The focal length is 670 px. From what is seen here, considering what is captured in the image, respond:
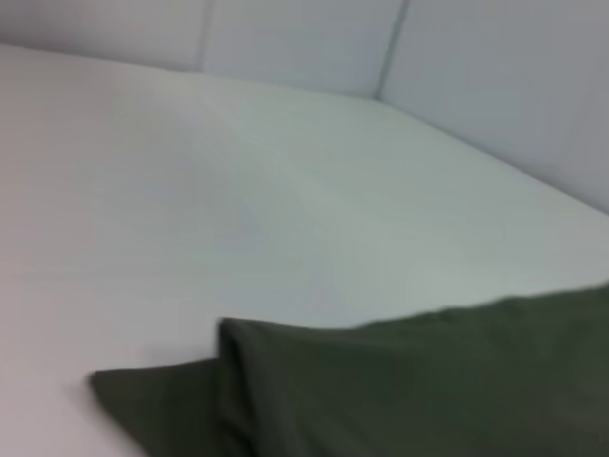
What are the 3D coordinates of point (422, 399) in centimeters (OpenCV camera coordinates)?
(6.4, 9.3, 37.1)

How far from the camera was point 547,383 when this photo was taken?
0.430 m

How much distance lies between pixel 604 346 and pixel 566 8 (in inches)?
25.65

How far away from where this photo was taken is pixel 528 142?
1.044 m

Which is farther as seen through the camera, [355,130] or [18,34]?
[355,130]

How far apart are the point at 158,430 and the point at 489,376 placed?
0.710 feet

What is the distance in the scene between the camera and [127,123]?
27.19 inches

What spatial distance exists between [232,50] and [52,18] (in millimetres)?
272

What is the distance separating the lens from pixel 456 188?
83.4 centimetres

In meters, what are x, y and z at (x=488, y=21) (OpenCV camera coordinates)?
(0.295, -0.333, 1.091)

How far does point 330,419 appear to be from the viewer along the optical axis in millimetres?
322

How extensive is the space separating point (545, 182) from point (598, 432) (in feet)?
2.248

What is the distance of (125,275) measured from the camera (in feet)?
1.341

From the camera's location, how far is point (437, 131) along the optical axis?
1149mm

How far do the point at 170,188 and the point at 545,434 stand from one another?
0.338 m

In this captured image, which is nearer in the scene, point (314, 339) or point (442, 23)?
point (314, 339)

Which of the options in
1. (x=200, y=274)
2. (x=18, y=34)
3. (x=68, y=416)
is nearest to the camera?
(x=68, y=416)

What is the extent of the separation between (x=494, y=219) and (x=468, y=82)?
17.32 inches

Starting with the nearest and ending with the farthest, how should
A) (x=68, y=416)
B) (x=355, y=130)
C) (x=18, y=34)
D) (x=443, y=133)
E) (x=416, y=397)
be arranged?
(x=68, y=416) < (x=416, y=397) < (x=18, y=34) < (x=355, y=130) < (x=443, y=133)

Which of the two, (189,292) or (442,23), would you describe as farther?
(442,23)

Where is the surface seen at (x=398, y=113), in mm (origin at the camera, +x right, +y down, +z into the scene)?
(168, -205, 1203)

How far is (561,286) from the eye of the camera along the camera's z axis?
2.005ft

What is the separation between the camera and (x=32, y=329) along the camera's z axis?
33.5 cm
